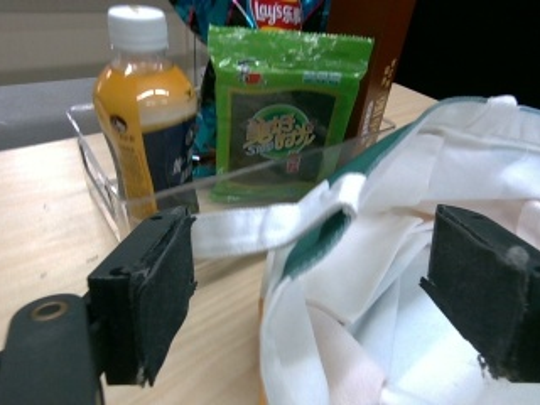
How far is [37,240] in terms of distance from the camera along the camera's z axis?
0.30 metres

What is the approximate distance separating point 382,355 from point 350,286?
1.91 inches

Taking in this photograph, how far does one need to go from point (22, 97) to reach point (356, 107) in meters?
2.25

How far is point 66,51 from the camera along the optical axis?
1.35m

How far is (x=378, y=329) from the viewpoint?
24.5 cm

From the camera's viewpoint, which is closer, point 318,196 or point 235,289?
point 318,196

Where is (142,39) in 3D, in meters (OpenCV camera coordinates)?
(-0.067, -0.086, 0.195)

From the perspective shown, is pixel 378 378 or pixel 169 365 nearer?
pixel 378 378

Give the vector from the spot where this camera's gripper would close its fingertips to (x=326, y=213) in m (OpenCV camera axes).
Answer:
(0.011, -0.003, 0.044)

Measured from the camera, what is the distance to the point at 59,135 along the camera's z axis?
1.72m

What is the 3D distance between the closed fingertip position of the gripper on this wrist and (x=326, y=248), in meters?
0.04

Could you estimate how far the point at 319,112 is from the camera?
0.29m

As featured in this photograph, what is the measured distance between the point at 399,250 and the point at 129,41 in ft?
0.78

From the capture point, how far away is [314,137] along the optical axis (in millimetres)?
304

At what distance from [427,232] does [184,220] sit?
0.876 feet

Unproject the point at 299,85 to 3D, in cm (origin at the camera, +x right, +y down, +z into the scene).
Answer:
(2.2, -8.6, 26.7)

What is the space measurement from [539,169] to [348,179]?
21.8 centimetres

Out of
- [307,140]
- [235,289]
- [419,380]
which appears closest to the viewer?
[419,380]

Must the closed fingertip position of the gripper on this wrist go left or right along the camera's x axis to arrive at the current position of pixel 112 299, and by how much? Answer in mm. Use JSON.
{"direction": "left", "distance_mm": 42}

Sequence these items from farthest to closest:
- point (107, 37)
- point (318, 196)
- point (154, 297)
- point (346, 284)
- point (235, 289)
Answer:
point (107, 37), point (235, 289), point (346, 284), point (318, 196), point (154, 297)

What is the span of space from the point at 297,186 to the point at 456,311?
21.6 centimetres

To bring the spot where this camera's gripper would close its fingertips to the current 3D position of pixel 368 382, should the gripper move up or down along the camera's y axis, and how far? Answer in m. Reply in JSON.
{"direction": "down", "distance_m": 0.088}

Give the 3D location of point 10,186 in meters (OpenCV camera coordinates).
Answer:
(-0.244, -0.015, 0.352)

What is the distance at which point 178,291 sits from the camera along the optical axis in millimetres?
86

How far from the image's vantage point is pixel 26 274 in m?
0.27

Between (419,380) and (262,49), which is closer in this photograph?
(419,380)

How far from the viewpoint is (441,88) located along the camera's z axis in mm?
1263
